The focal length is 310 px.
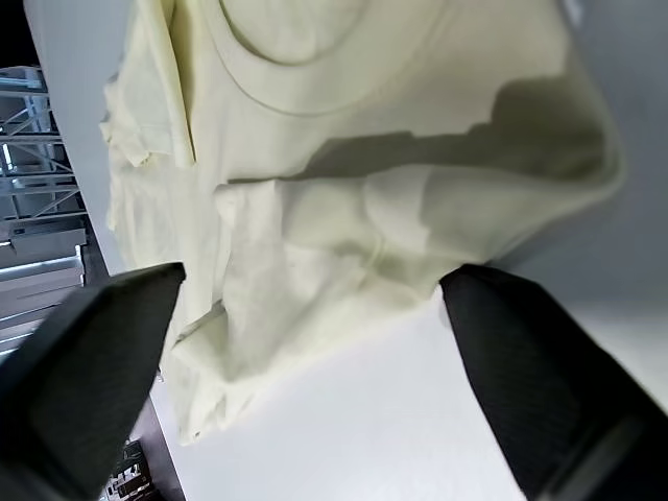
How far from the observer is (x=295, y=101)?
0.361ft

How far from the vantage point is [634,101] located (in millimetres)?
71

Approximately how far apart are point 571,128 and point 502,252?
0.03m

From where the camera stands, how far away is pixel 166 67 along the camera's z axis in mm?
161

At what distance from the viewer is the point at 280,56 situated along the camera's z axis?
0.11 metres

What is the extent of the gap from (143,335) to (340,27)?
0.12m

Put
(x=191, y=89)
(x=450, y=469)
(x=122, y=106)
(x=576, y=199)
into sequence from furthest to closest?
(x=122, y=106), (x=191, y=89), (x=450, y=469), (x=576, y=199)

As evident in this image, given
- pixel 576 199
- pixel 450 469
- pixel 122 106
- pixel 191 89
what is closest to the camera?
pixel 576 199

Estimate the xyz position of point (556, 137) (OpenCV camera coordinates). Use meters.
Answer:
(0.049, -0.028, 0.069)

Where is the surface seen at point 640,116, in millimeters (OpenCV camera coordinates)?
(70, -34, 71)

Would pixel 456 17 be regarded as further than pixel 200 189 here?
No

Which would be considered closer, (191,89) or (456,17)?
(456,17)

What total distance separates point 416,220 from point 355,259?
0.03m

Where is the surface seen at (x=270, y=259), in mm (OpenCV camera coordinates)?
(-26, -3, 129)

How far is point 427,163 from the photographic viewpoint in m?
0.09

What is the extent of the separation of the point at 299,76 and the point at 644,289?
114 millimetres

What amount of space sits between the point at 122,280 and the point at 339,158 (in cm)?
7.1

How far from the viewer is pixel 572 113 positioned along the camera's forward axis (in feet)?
0.21

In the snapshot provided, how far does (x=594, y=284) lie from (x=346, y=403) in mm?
117

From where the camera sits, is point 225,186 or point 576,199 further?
point 225,186

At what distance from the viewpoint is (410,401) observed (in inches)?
5.02

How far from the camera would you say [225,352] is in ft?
0.55

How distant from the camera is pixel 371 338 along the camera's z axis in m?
0.12
